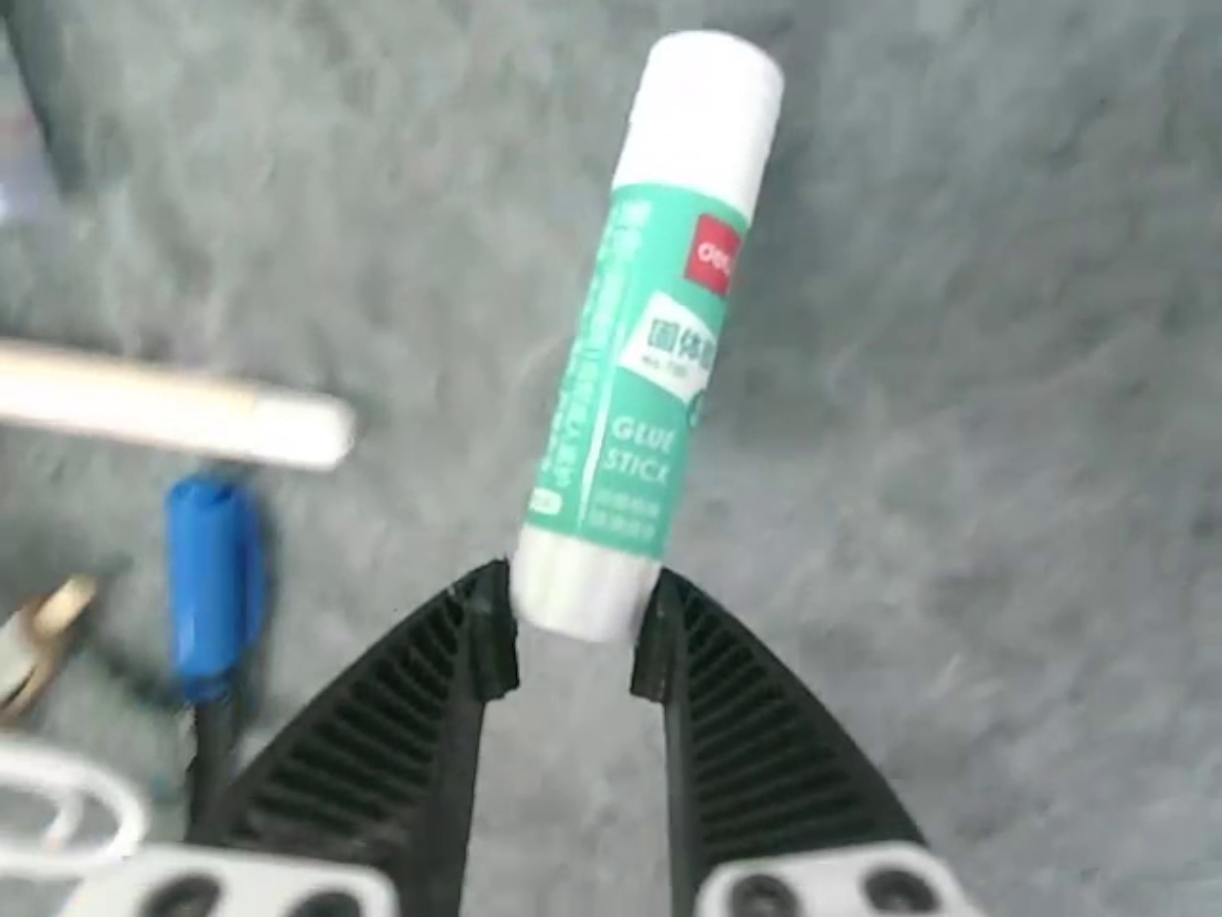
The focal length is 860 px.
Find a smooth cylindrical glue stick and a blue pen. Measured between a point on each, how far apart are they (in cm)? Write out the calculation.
Smooth cylindrical glue stick: pixel (701, 123), depth ≈ 11.3 cm
Blue pen: pixel (214, 545), depth ≈ 16.0 cm
Gap in the image plane ≈ 10.5 cm
Depth gap = 16.0 - 11.3 = 4.7 cm
Straight-line distance = sqrt(gap in the image plane^2 + depth gap^2) = sqrt(10.5^2 + 4.7^2) = 11.5 cm
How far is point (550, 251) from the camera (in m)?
0.14
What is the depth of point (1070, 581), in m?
0.17
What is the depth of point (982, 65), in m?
0.13
